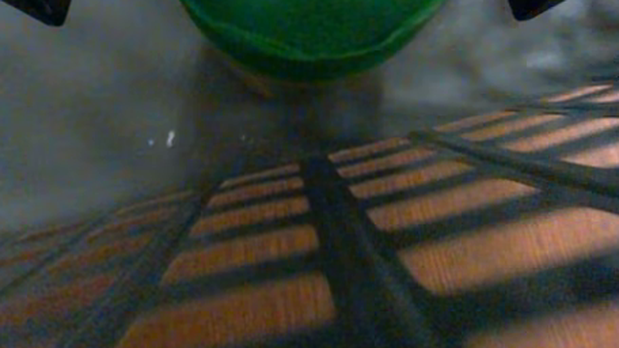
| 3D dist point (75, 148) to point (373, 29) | 12.6 centimetres |
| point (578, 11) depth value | 16.9 centimetres |
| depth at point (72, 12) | 15.9 centimetres |
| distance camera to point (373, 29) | 8.6 centimetres |
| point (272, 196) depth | 12.4 centimetres |
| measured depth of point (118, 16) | 15.9 centimetres |
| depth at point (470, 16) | 16.7 centimetres |
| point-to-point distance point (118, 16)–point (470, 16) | 13.3 centimetres |
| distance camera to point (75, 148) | 16.0 centimetres |
